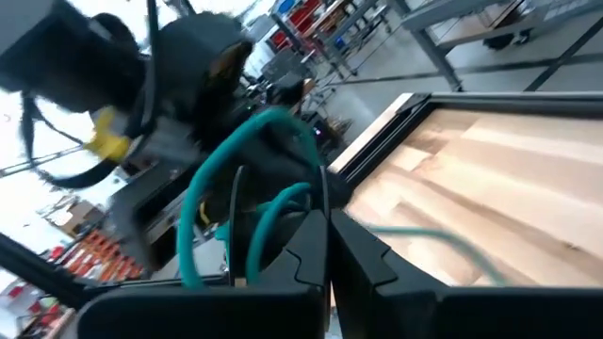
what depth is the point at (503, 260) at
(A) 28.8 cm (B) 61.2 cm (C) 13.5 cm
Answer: A
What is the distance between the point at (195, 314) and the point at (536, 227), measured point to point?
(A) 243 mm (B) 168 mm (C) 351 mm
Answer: C
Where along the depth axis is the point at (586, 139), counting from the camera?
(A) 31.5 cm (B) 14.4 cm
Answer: A
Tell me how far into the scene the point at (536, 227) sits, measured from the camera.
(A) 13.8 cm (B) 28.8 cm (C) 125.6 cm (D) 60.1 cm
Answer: B
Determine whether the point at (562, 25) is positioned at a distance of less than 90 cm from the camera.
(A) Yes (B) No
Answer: B
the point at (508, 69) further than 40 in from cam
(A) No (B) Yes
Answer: B
